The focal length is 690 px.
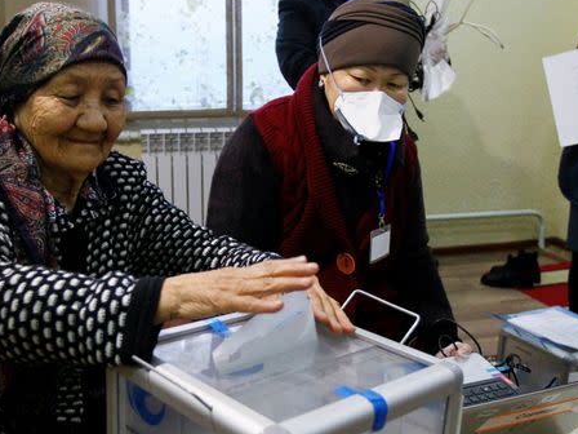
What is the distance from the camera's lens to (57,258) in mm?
965

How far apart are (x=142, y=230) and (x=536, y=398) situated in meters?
0.69

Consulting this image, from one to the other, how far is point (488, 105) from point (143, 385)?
379 cm

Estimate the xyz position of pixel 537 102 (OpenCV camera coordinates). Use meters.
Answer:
(1.46, -0.67, 4.28)

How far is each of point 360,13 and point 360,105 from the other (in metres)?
0.17

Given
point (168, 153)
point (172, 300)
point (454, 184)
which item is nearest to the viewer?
point (172, 300)

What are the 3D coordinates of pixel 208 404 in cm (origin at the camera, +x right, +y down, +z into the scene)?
(-7, 17, 62)

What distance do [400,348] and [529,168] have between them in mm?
3812

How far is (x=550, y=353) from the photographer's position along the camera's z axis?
1.34 meters

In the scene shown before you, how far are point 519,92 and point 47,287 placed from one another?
12.8 feet

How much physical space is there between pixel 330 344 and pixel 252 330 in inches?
5.1

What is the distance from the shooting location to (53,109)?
0.94 m

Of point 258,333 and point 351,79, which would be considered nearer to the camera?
point 258,333

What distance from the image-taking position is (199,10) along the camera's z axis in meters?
3.40

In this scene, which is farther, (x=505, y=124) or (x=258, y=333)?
(x=505, y=124)

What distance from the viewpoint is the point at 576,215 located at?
253 centimetres

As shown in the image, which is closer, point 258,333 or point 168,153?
point 258,333

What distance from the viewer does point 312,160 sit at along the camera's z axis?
144 cm

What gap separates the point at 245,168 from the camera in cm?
145

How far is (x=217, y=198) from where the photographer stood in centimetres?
147

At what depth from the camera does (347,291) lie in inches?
57.2

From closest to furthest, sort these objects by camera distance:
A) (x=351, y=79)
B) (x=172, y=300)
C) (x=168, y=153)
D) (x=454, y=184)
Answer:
(x=172, y=300), (x=351, y=79), (x=168, y=153), (x=454, y=184)

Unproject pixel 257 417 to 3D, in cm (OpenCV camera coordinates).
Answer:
(-3, 17, 59)
